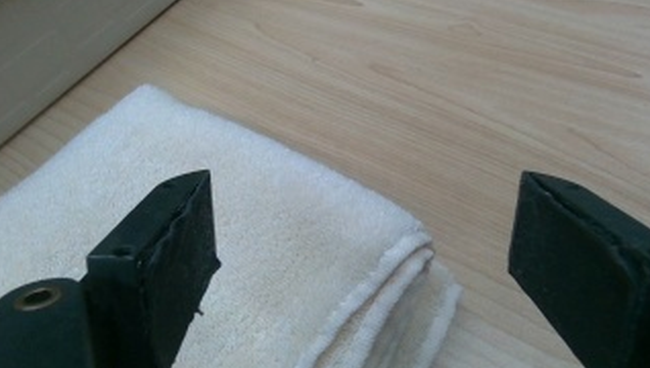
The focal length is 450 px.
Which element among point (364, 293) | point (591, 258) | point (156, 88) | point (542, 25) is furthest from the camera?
point (542, 25)

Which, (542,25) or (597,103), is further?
(542,25)

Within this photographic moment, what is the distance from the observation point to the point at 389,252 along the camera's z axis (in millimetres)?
141

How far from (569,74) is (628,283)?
0.223 m

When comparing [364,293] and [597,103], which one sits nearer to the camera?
[364,293]

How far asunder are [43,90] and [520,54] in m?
0.284

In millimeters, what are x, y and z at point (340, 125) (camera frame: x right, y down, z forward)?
(8, -32, 243)

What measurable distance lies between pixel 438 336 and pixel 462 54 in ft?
0.581

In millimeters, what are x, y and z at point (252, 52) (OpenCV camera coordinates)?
(-47, -85, 285)

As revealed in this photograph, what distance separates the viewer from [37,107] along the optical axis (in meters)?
0.261

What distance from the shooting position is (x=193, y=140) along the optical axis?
0.172 metres

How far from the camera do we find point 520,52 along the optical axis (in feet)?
0.867

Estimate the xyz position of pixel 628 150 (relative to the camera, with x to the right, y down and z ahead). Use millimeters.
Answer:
(151, -17, 219)

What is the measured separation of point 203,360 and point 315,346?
0.036 metres

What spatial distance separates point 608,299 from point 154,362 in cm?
7.0

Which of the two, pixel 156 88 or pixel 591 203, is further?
pixel 156 88

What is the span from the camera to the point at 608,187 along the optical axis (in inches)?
8.21

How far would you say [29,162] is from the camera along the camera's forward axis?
0.811 feet

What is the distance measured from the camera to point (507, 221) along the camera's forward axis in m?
0.203

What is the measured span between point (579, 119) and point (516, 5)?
0.103m

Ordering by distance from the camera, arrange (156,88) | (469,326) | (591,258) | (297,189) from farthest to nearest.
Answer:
(156,88)
(469,326)
(297,189)
(591,258)

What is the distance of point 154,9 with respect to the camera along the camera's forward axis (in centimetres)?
30.5

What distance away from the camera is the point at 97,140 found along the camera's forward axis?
175mm
